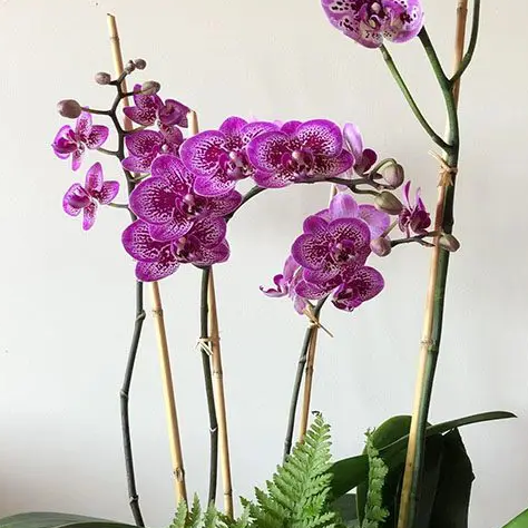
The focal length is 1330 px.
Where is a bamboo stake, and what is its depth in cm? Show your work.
Position in the image: (158, 321)
Opposite edges: (111, 17), (185, 501)
Size in pixels = sqrt((185 - 111)**2 + (501 - 17)**2) = 490 px
True size ~ 39.2 cm
Depth = focal length * true size / size in pixels = 1330 * 39.2 / 490 = 106.4 cm
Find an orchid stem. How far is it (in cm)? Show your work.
Position in the image: (209, 388)
Opposite edges: (205, 267), (214, 504)
Size in pixels = sqrt((214 - 205)**2 + (504 - 267)**2) = 237 px
True size ~ 18.2 cm
Depth = focal length * true size / size in pixels = 1330 * 18.2 / 237 = 102.1 cm
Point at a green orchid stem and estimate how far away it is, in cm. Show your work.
Position in the image: (134, 344)
Opposite edges: (120, 87), (137, 525)
Size in pixels = sqrt((137 - 120)**2 + (525 - 87)**2) = 438 px
True size ~ 35.3 cm
Depth = focal length * true size / size in pixels = 1330 * 35.3 / 438 = 107.2 cm
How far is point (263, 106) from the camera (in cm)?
113.5
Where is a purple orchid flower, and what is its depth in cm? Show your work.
Position in the image: (175, 199)
Opposite edges: (130, 195), (237, 206)
Size in pixels = sqrt((237 - 130)**2 + (206 - 195)**2) = 108 px
True size ~ 7.2 cm
Depth = focal length * true size / size in pixels = 1330 * 7.2 / 108 = 88.7 cm
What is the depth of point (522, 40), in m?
1.115
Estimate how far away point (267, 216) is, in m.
1.156
